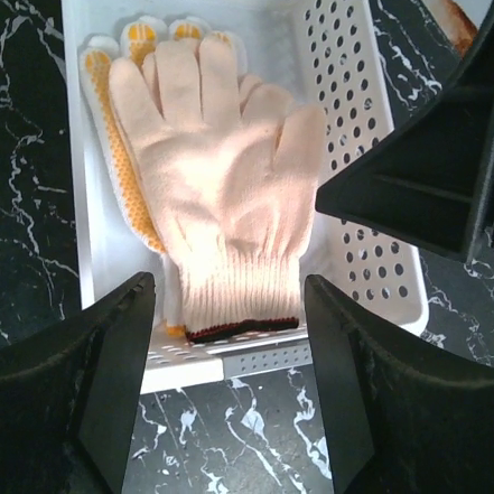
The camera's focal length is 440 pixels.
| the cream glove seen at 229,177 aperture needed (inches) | 4.7 |
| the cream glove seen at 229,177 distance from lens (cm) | 30.0 |
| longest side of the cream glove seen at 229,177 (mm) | 200 |
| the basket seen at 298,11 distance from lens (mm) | 380 |
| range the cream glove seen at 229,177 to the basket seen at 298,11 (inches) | 7.3 |
